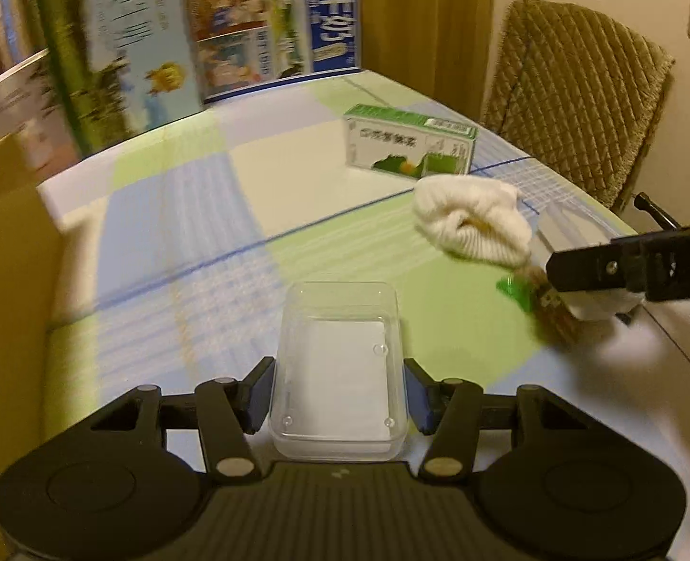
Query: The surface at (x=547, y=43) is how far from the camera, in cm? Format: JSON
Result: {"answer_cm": 56.5}
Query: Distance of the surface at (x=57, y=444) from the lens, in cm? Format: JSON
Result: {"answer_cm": 5.2}
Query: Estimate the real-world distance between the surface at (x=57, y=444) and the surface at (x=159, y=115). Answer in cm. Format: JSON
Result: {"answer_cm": 51.7}
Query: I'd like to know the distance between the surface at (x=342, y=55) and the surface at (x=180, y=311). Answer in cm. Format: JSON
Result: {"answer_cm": 51.9}
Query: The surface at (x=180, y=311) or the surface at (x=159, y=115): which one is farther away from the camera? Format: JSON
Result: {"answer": "surface at (x=159, y=115)"}
